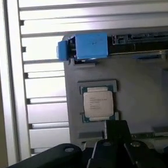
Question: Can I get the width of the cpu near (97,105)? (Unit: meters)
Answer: 0.041 m

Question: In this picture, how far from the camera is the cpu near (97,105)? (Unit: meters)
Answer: The cpu near (97,105) sits about 0.326 m away.

